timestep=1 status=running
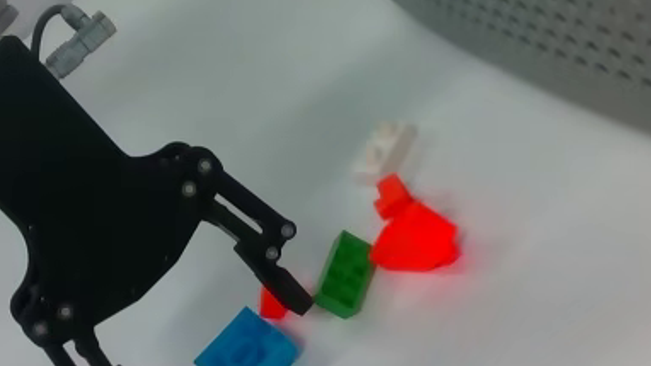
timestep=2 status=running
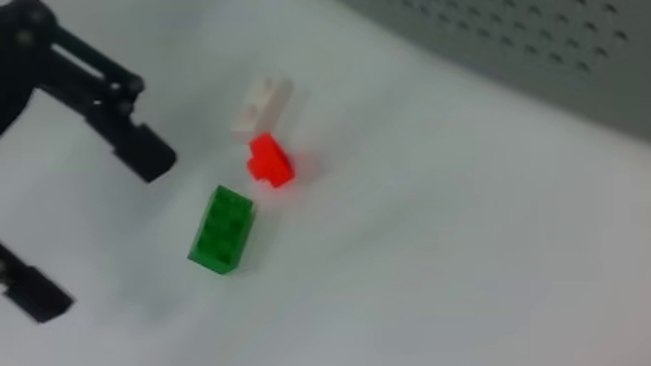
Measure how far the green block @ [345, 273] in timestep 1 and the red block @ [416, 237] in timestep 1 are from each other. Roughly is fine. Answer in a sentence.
The real-world distance between the green block @ [345, 273] in timestep 1 and the red block @ [416, 237] in timestep 1 is approximately 32 millimeters.
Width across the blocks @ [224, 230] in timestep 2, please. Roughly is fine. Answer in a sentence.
The estimated width of the blocks @ [224, 230] in timestep 2 is 18 millimeters.
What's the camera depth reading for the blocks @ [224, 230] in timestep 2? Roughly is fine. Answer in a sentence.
The distance from the camera to the blocks @ [224, 230] in timestep 2 comes out to 397 millimeters.
